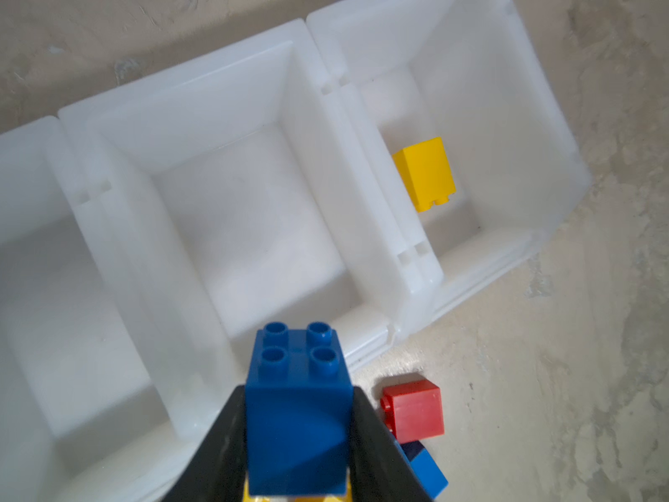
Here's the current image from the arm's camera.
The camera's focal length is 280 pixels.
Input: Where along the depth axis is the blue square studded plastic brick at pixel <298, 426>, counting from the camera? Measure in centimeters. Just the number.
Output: 8.3
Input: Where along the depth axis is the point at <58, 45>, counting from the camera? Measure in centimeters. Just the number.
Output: 16.9
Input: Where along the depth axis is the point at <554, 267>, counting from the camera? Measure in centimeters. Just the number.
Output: 27.6
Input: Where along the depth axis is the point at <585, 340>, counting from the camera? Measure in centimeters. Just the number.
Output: 28.2
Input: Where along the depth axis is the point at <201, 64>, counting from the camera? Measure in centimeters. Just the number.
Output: 12.1
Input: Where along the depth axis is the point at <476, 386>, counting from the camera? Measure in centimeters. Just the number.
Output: 25.0
